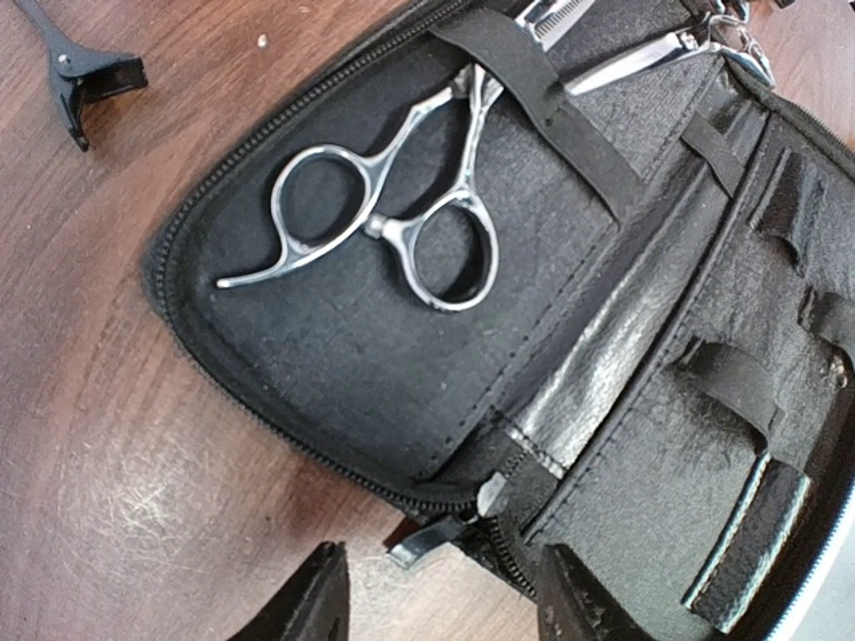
> With the thin black clip near (84, 76) as reference, choose right or left: where is the scissors near (548, 19) in the image?
(1) right
(2) left
1
> Okay, so there's the thin black clip near (84, 76). Is the scissors near (548, 19) farther from the camera than that, or closer?
(1) closer
(2) farther
2
> Which way in the image should the gripper move, vertically, to close in on the scissors near (548, 19)? Choose up or down.
(1) up
(2) down
1
